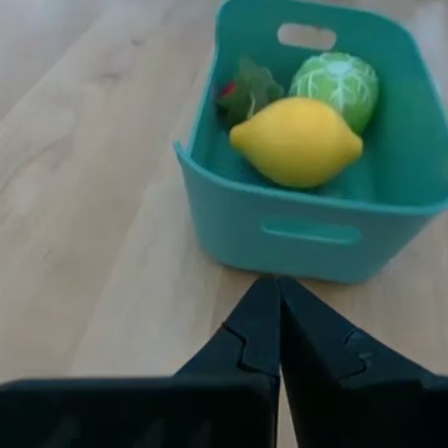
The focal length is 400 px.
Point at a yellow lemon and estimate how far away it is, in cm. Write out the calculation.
Position in the image: (296, 141)
Endpoints: (259, 169), (337, 112)
Size in the image = sqrt((337 - 259)**2 + (169 - 112)**2) = 97 px
Actual size ~ 4.6 cm
Depth = focal length * actual size / size in the image = 400 * 4.6 / 97 = 19.0 cm
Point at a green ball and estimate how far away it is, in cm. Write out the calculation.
Position in the image: (335, 80)
Endpoints: (302, 64), (374, 105)
Size in the image = sqrt((374 - 302)**2 + (105 - 64)**2) = 83 px
Actual size ~ 4.6 cm
Depth = focal length * actual size / size in the image = 400 * 4.6 / 83 = 22.2 cm
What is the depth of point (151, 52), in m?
0.291
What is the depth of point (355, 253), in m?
0.152
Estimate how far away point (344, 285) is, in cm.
17.8
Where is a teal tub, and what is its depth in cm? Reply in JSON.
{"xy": [327, 232], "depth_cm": 14.9}
